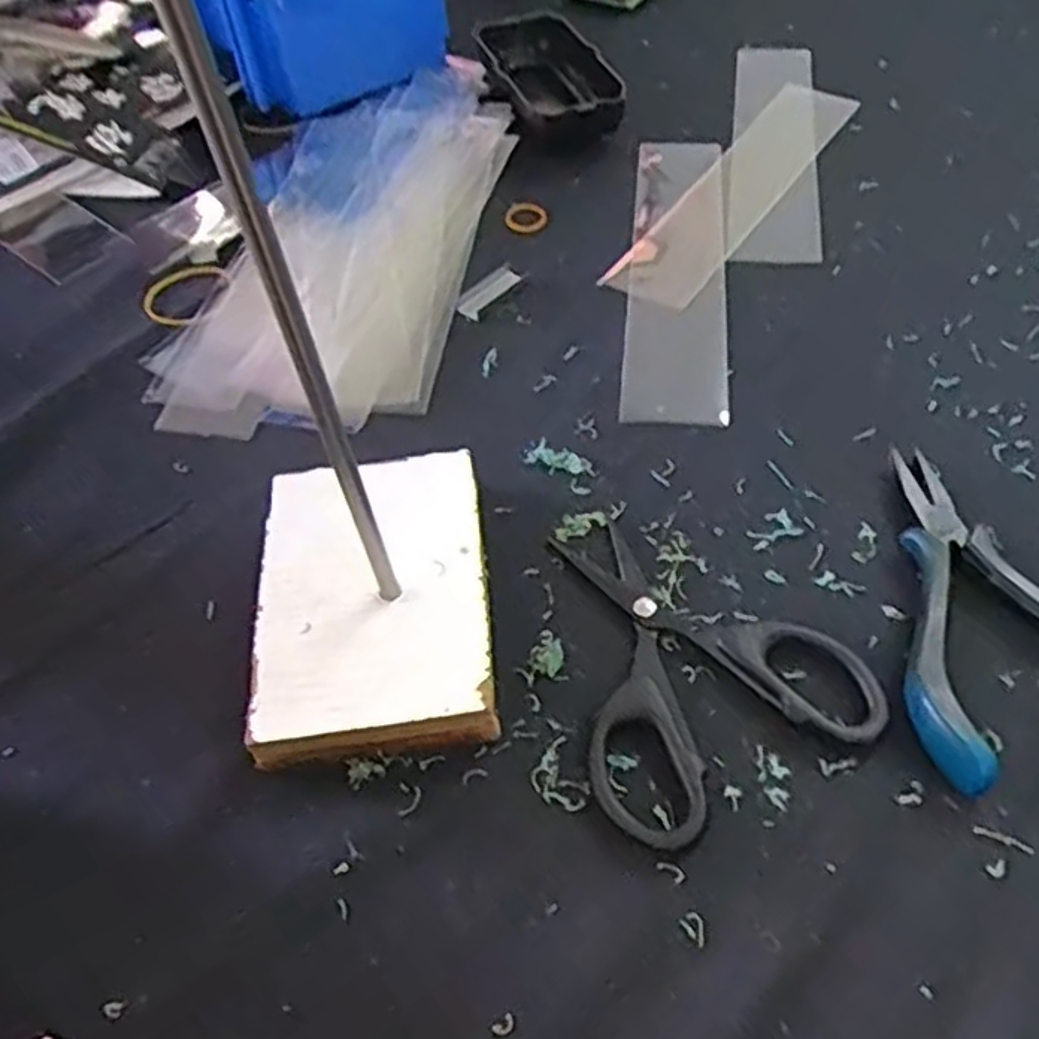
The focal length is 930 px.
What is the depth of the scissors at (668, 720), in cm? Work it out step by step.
Opposite edges: (548, 540), (706, 820)
True size across the view: about 9.7 cm
Apparent size = sqrt((706 - 548)^2 + (820 - 540)^2) = 322 px
Depth = focal length * true size / apparent size = 930 * 9.7 / 322 = 28.0 cm
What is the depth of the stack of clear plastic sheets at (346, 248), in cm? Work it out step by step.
Opposite edges: (470, 67), (155, 427)
True size across the view: about 22.2 cm
Apparent size = sqrt((470 - 155)^2 + (427 - 67)^2) = 478 px
Depth = focal length * true size / apparent size = 930 * 22.2 / 478 = 43.2 cm
